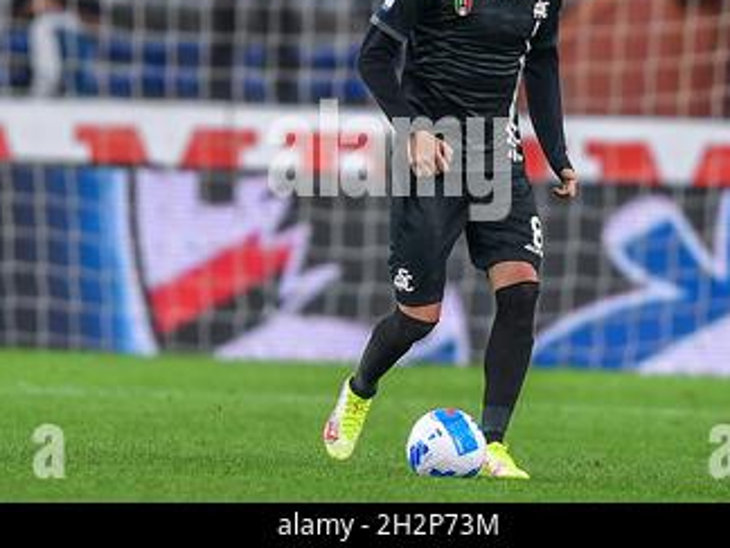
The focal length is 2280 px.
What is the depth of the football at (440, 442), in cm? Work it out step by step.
Endpoints: (406, 443), (486, 443)
Actual size ≈ 25.7 cm
Size in the image = 486 - 406 = 80 px
Distance = focal length · actual size / size in the image = 2280 · 25.7 / 80 = 732.5 cm
